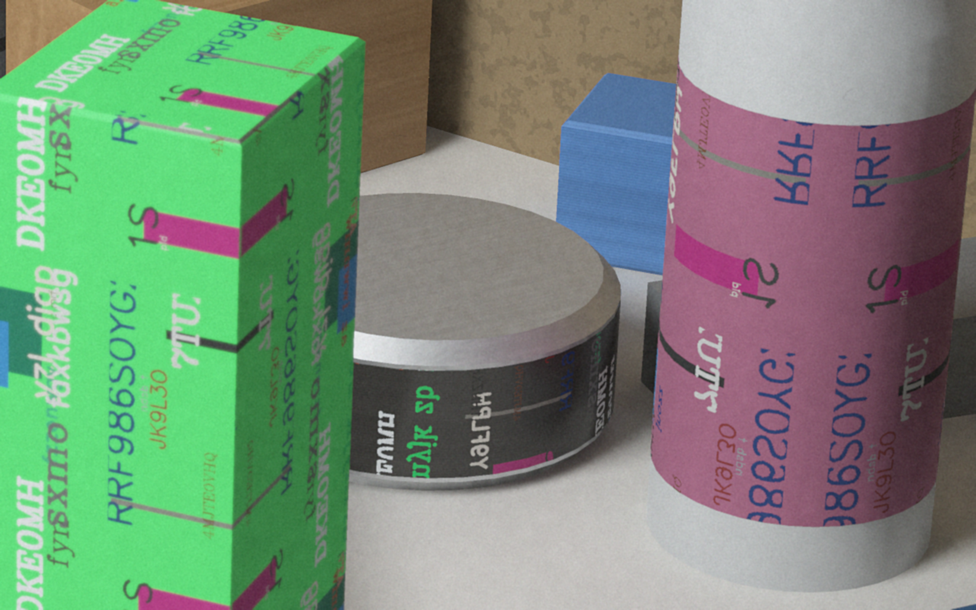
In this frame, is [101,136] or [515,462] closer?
[101,136]

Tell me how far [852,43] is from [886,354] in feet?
0.223

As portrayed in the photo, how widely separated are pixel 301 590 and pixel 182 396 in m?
0.051

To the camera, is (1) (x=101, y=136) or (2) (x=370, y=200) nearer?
(1) (x=101, y=136)

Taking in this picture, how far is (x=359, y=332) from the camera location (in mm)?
880

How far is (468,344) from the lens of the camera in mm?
879

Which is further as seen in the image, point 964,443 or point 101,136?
point 964,443

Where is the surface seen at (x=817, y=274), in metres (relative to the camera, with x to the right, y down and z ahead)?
(0.064, -0.006, 0.830)

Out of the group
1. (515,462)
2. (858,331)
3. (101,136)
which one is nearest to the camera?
(101,136)

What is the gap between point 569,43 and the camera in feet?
3.417

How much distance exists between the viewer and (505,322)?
88.8 cm

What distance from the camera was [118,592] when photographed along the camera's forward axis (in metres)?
0.619

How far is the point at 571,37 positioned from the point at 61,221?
0.453 metres

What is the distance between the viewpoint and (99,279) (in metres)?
0.600

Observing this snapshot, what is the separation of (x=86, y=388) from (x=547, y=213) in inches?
16.86

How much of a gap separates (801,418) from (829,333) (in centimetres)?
1.9

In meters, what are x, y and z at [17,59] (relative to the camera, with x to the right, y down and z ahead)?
(-0.113, -0.059, 1.016)

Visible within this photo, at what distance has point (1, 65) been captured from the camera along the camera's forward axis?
3.476ft

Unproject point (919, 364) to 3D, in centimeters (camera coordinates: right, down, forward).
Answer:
(8.6, 1.2, 84.8)

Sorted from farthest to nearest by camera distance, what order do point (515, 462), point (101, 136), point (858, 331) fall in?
1. point (515, 462)
2. point (858, 331)
3. point (101, 136)

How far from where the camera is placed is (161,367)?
1.974 feet

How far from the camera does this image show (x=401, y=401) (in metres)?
0.879

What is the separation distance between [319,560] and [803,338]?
21.1cm
